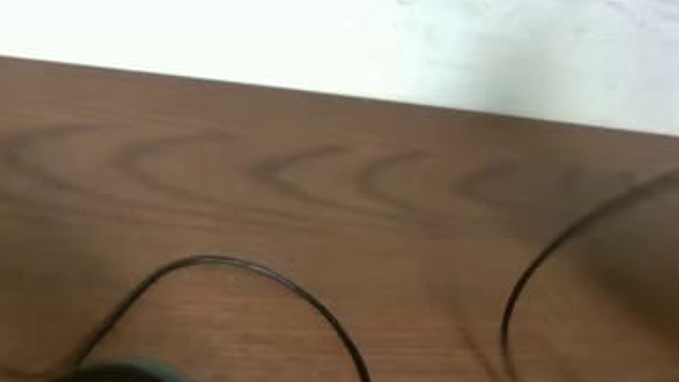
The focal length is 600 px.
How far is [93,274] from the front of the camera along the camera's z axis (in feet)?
1.23

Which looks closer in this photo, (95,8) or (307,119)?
(95,8)

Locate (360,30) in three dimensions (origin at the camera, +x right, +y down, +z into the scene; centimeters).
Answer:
(1.5, -13.8, 54.1)

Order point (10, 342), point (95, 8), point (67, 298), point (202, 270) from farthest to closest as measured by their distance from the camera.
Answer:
point (95, 8) > point (202, 270) > point (67, 298) > point (10, 342)

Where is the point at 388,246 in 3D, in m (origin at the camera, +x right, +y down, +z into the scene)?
(0.038, 0.046, 0.499)

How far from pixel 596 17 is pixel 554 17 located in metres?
0.04

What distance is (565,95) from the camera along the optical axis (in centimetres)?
68.8

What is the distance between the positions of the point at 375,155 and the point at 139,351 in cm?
28.9

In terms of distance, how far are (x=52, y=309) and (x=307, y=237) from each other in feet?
0.65

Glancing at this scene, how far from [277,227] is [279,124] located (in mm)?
113

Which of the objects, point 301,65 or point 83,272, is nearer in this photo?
point 83,272

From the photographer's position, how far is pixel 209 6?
47.8 cm

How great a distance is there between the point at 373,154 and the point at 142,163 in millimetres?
213

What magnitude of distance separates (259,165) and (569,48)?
33.7 centimetres

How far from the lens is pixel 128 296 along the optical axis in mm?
376

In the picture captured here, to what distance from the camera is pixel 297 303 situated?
0.43 metres

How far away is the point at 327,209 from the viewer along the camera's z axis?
49.7 cm

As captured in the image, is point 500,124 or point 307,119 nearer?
point 307,119

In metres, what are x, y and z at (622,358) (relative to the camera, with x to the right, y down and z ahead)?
(0.236, 0.143, 0.530)

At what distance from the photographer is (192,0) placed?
0.47 meters

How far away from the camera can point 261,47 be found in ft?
1.72

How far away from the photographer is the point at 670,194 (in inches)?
28.54

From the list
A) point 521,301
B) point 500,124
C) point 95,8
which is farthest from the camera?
point 500,124
